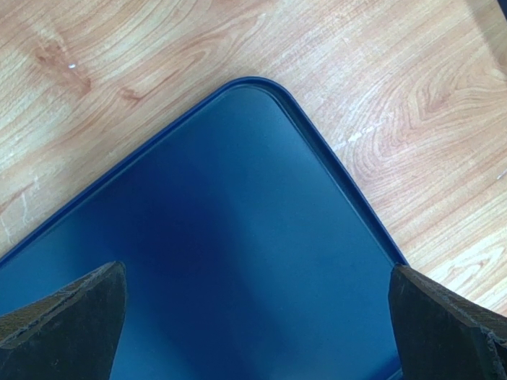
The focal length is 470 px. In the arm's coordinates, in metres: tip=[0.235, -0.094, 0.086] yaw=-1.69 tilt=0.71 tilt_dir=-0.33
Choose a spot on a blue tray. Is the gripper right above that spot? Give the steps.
Blue tray: pixel (257, 368)
Where the gripper would land: (229, 228)
Error right in the image ≈ 0.015 m
Error up in the image ≈ -0.076 m
Image right, in the arm's axes = (cos(yaw), sin(yaw)) = (cos(-1.69), sin(-1.69)) = (-0.119, -0.993)
Image up, in the arm's axes = (-sin(yaw), cos(yaw)) = (0.993, -0.119)
Move = error right × image right + error up × image up = 0.015 × (-0.119, -0.993) + (-0.076) × (0.993, -0.119) = (-0.077, -0.006) m
Goal = tip + move = (0.235, -0.094) + (-0.077, -0.006) = (0.158, -0.100) m
Distance to move = √((-0.077)² + (-0.006)²) = 0.077 m
Lined up (within 0.02 m)? 0.077 ≥ 0.02, so no
